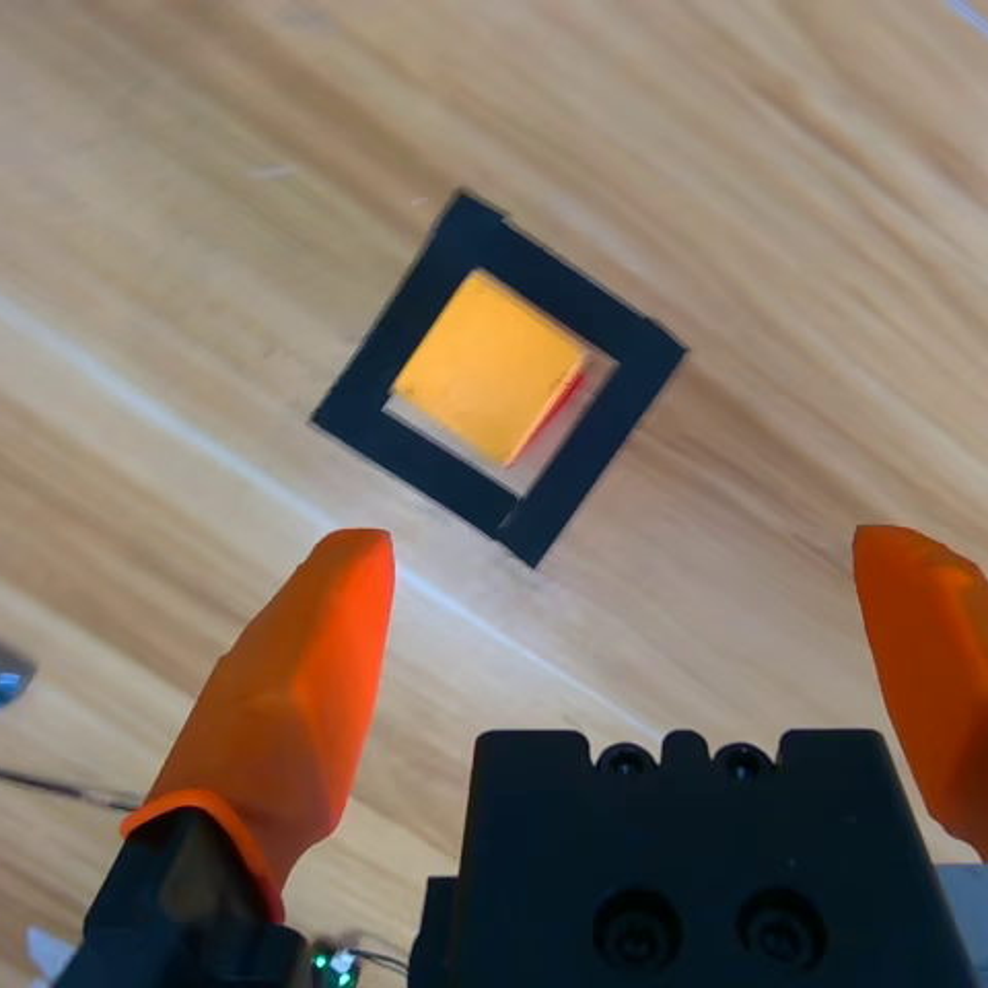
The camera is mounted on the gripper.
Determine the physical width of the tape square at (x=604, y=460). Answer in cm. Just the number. 10.1
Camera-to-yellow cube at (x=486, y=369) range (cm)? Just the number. 22.5
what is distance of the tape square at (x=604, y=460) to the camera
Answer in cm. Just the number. 30.8
